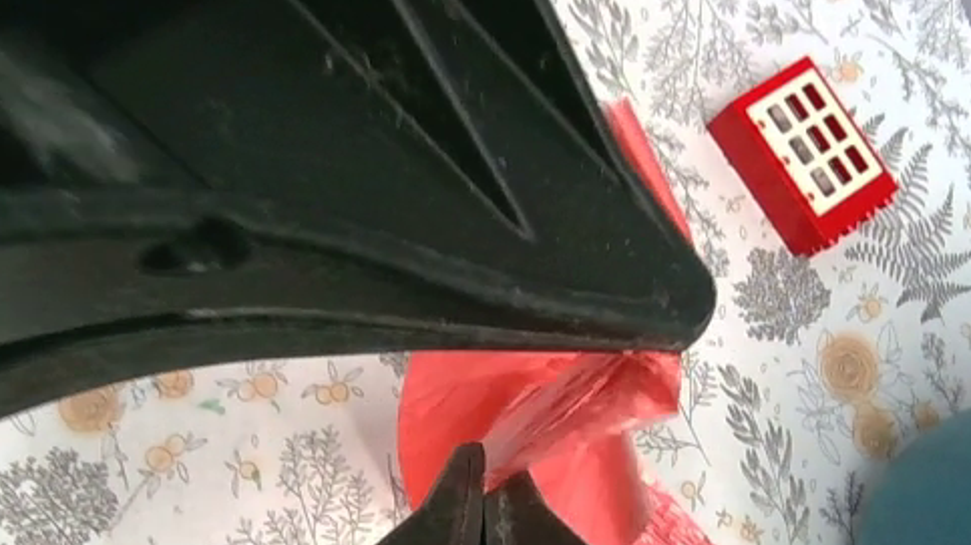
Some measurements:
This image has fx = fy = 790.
Operator: If you measured the white grid at (829, 169) with a tape, what would you get along its longest side? Use centimetres. Format: JSON
Robot: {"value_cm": 7.4}
